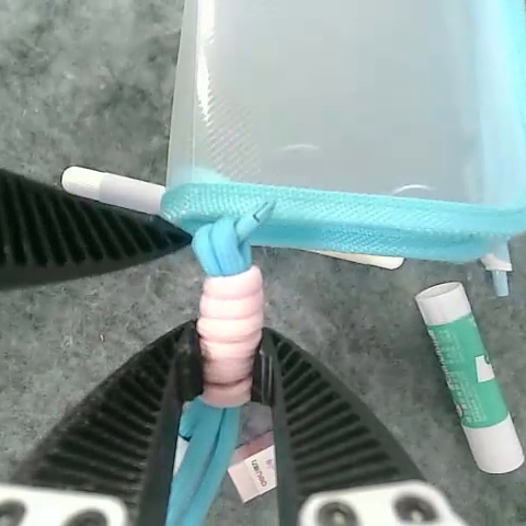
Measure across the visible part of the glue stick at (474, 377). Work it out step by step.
Real span ≈ 1.9 cm
Edges: (448, 387), (493, 371)
Apparent span = √((493 - 448)² + (387 - 371)²) = 48 px
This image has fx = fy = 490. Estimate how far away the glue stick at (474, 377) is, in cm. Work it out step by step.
Depth = focal length · real span / apparent span = 490 · 1.9 / 48 = 19.4 cm
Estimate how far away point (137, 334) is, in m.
0.205
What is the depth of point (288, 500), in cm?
8.4
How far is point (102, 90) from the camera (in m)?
0.203
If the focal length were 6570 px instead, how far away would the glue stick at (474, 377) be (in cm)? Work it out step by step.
Depth = focal length · real span / apparent span = 6570 · 1.9 / 48 = 260.1 cm
